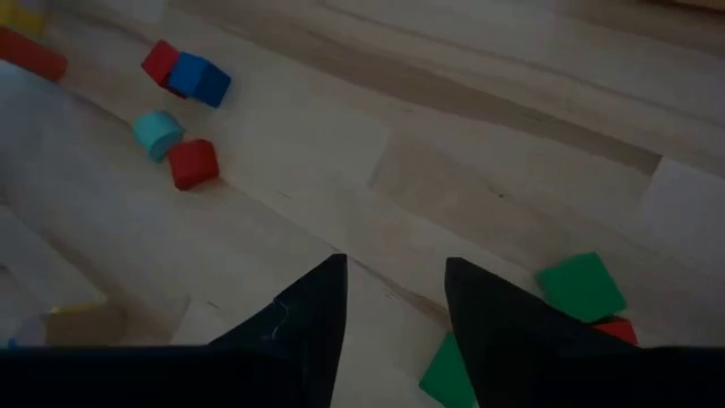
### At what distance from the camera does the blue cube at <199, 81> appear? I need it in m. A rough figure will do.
about 0.29 m

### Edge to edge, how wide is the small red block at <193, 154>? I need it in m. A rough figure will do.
about 0.03 m

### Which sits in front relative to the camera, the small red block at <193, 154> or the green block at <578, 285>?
the green block

